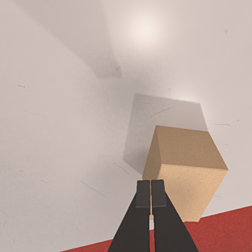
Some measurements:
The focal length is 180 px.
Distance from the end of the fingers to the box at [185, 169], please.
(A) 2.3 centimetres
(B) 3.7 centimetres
B
